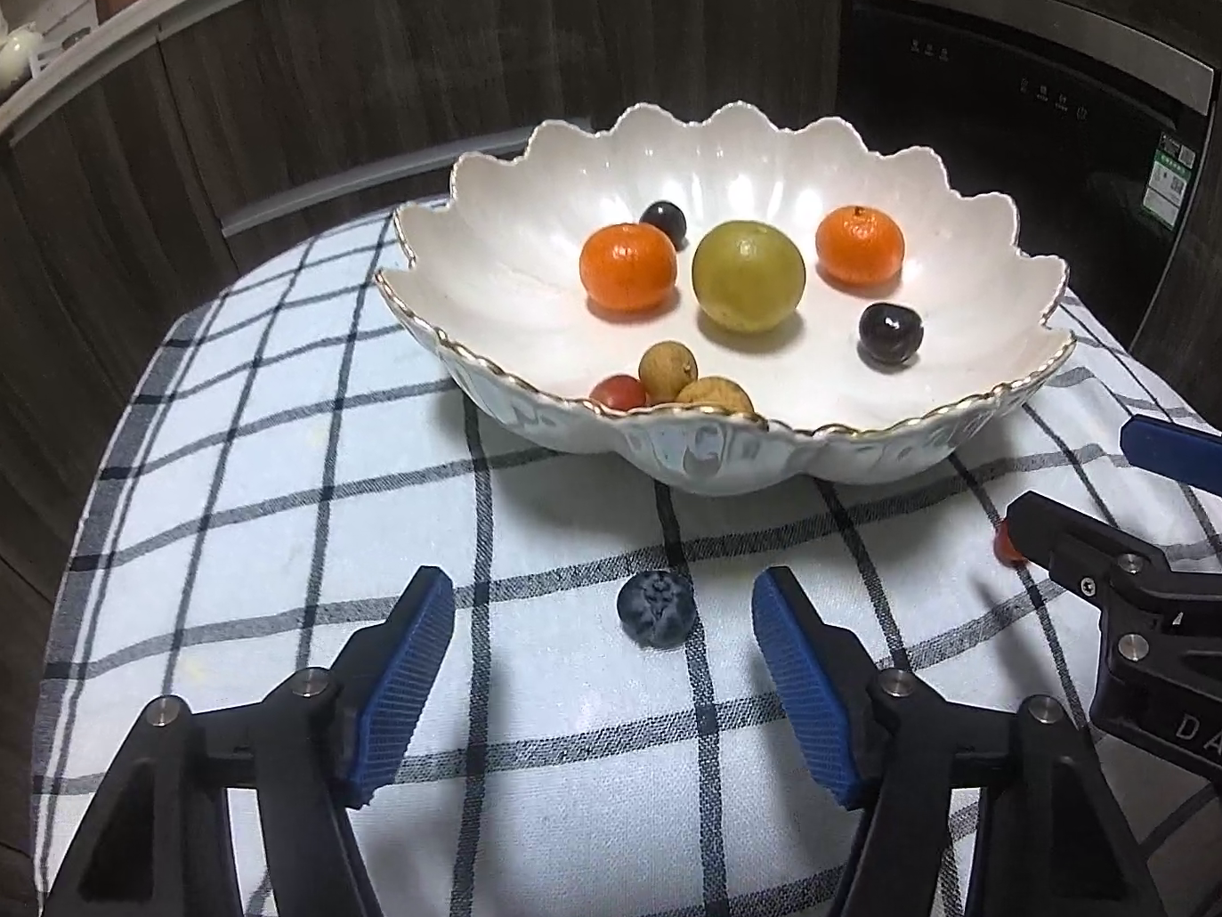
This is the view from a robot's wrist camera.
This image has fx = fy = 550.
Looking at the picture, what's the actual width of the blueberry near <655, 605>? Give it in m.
0.021 m
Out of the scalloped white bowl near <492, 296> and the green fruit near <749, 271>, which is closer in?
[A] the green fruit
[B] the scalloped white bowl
[A] the green fruit
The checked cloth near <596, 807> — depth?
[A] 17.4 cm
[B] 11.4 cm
[B] 11.4 cm
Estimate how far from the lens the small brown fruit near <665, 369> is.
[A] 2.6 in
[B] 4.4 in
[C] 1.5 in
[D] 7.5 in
[D] 7.5 in
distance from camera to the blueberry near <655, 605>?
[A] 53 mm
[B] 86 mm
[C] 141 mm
[C] 141 mm
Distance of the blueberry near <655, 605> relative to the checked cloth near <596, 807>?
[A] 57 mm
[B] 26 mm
[A] 57 mm
